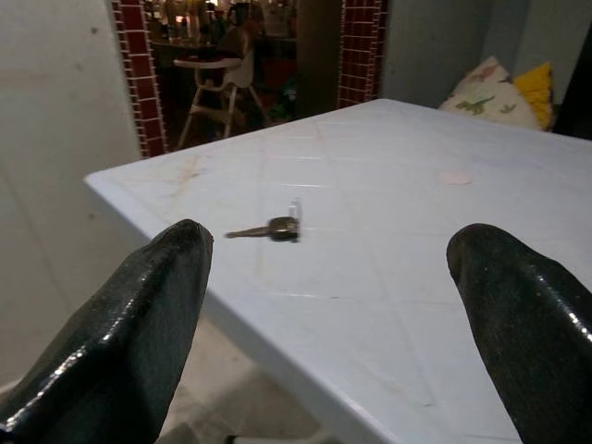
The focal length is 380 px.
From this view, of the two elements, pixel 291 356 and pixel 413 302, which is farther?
pixel 413 302

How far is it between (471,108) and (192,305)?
138.8 centimetres

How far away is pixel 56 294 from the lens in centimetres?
94.8

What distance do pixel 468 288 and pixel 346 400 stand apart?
0.542ft

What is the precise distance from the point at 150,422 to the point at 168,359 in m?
0.01

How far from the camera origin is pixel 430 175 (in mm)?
558

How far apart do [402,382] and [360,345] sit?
0.128ft

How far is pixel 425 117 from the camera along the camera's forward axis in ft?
2.93

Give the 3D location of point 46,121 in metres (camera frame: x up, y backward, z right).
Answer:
(0.213, -0.837, -0.560)

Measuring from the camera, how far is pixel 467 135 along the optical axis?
32.22 inches

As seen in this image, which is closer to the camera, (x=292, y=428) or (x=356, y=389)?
(x=356, y=389)

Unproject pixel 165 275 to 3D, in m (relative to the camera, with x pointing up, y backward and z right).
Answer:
(-0.011, -0.072, -0.025)

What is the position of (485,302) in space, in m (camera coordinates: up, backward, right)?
(-0.020, -0.085, 0.043)

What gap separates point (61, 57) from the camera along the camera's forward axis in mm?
820

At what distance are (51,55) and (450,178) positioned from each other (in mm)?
858

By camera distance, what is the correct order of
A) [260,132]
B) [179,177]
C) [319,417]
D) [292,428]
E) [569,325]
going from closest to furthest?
[569,325] < [319,417] < [179,177] < [260,132] < [292,428]

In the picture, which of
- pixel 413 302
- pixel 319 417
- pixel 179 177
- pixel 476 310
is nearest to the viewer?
pixel 476 310

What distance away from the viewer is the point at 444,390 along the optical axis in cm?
24.0

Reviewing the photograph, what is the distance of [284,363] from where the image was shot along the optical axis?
257mm

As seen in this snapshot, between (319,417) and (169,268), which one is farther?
(319,417)

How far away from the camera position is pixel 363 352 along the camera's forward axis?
0.27 m

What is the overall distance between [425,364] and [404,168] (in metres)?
0.37

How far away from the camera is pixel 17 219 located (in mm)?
853
